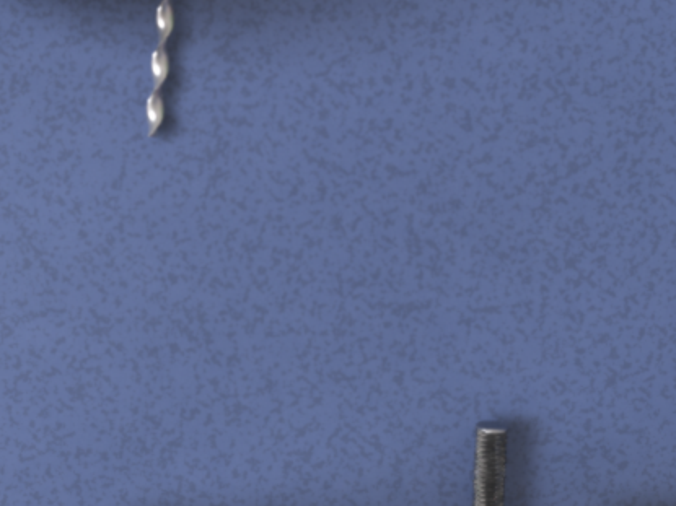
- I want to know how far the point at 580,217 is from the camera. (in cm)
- The scene depth at the point at 580,217 is 14.8 cm.
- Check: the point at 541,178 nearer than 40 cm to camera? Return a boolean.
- true
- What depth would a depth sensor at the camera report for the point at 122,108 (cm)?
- The point at 122,108 lies at roughly 14.2 cm from the camera.
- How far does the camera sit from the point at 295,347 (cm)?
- Looking through the camera, the point at 295,347 is about 14.9 cm away.
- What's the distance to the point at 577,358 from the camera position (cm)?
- The image puts the point at 577,358 at a depth of 15.1 cm.
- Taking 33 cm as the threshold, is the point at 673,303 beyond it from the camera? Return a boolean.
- false
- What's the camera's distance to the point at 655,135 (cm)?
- The point at 655,135 has a depth from the camera of 14.6 cm.
